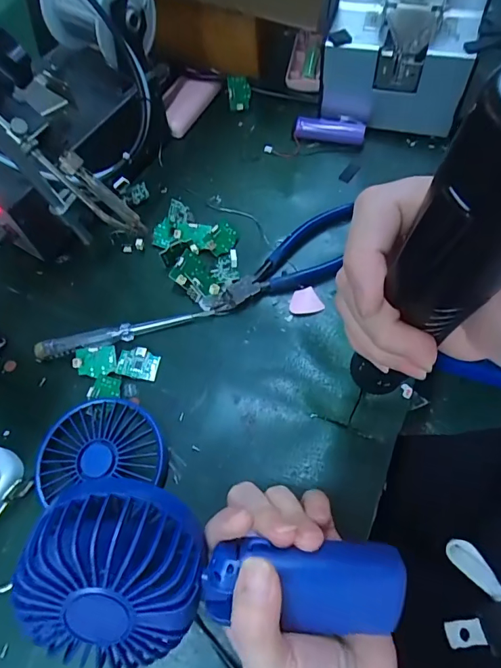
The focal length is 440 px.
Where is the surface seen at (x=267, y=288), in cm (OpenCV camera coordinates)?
(1.4, -3.7, 35.5)

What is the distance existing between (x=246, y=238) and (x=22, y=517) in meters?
0.271

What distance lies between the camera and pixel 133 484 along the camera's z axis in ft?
0.719

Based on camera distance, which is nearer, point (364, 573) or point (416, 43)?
point (364, 573)

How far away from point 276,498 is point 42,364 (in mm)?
215

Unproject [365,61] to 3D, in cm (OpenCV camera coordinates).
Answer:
(9.7, -23.0, 37.4)

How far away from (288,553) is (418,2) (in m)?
0.408

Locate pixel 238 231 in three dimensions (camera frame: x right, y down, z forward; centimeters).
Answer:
(-1.0, -9.0, 38.5)

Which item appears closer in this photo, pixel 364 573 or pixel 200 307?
pixel 364 573

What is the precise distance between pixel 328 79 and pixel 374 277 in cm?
30.9

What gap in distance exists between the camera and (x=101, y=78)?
1.241ft

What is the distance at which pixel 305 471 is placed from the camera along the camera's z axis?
0.295 metres

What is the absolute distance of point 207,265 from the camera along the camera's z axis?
0.373 meters

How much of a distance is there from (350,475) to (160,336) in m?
0.173

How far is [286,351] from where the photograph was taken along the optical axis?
33.3 cm

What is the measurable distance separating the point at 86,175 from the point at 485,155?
21.8 cm

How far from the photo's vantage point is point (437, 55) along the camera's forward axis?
1.164 ft

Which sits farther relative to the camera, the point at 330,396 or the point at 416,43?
the point at 416,43

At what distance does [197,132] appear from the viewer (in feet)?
1.458

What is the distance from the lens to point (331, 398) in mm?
315

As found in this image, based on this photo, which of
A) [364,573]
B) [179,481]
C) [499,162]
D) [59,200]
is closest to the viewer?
[499,162]

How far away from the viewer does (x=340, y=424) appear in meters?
0.311

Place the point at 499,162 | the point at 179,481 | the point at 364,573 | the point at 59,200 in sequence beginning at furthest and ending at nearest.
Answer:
the point at 59,200 > the point at 179,481 > the point at 364,573 > the point at 499,162
